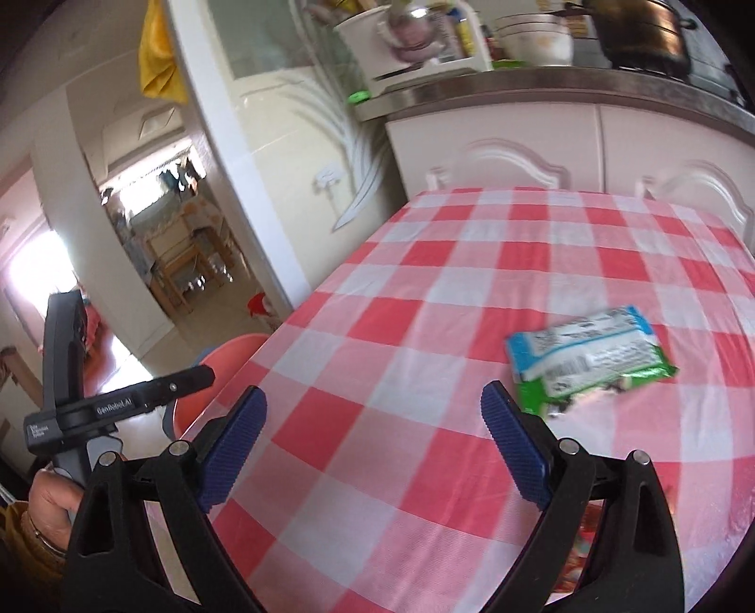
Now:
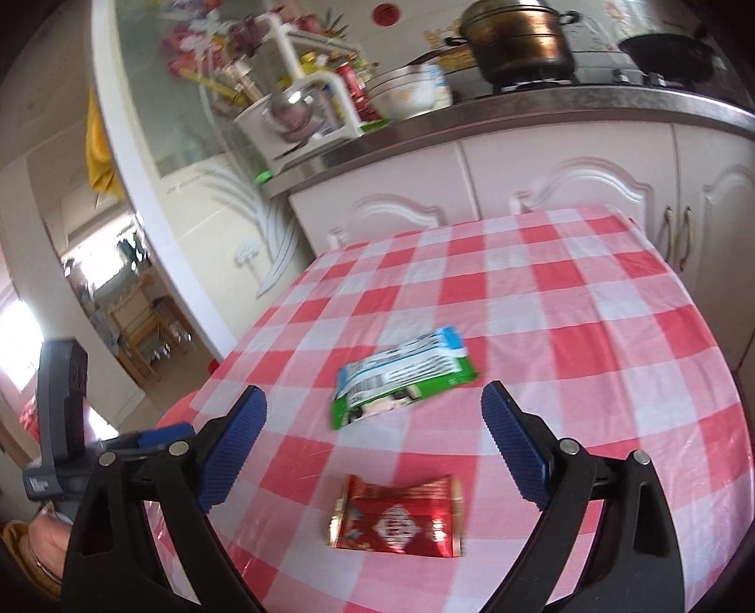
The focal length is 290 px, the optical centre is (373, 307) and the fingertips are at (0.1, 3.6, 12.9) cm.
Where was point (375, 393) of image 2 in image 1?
[585, 379]
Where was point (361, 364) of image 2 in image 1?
[552, 336]
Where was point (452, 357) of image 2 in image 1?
[650, 344]
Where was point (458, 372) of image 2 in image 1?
[661, 363]
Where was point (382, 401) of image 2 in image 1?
[593, 392]
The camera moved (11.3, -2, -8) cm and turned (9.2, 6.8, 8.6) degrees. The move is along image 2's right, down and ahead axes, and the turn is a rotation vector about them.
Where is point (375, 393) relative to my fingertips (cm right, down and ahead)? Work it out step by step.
Match in image 1: (585, 379)
Lens distortion: too large to triangulate
Depth ≈ 22.0 cm
Right of the camera ≈ 0.2 cm
Down from the camera ≈ 6.7 cm
From the fingertips = (right, down, depth) − fingertips = (0.2, 6.7, 22.0) − (0.1, 3.6, 12.9) = (0.1, 3.1, 9.1) cm
Is that point where the fingertips would close? no
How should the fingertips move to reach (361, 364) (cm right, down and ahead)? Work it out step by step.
Match in image 1: (552, 336)
Lens distortion: too large to triangulate
Depth ≈ 25.4 cm
Right of the camera = (x − centre x) × depth ÷ focal length = (361 − 373) × 25.4 ÷ 290 = -1.1 cm
Down from the camera = (y − centre y) × depth ÷ focal length = (364 − 307) × 25.4 ÷ 290 = 5.0 cm
From the fingertips = (right, down, depth) − fingertips = (-1.1, 5.0, 25.4) − (0.1, 3.6, 12.9) = (-1.2, 1.4, 12.5) cm
Is that point where the fingertips would close? no
